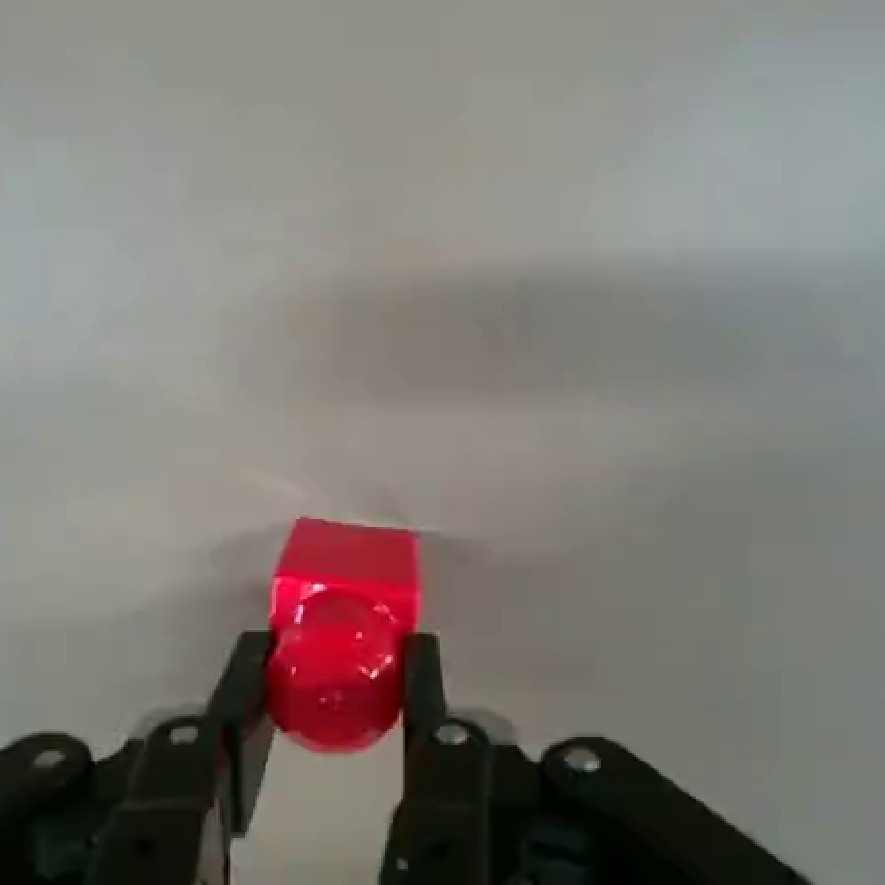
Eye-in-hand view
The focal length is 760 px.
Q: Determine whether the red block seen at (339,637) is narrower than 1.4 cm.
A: nope
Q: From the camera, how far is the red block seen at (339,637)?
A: 14.0 cm
